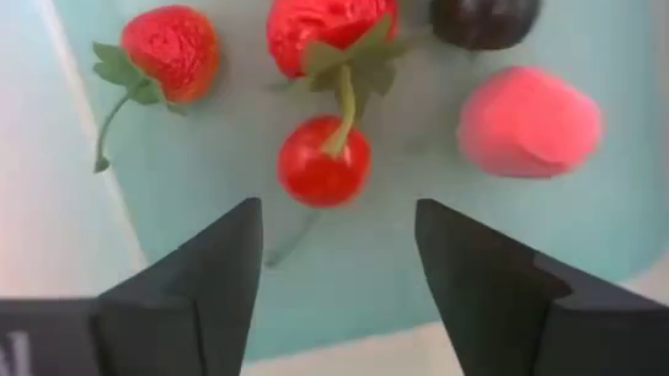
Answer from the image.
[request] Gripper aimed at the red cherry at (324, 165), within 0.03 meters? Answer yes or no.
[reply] Yes
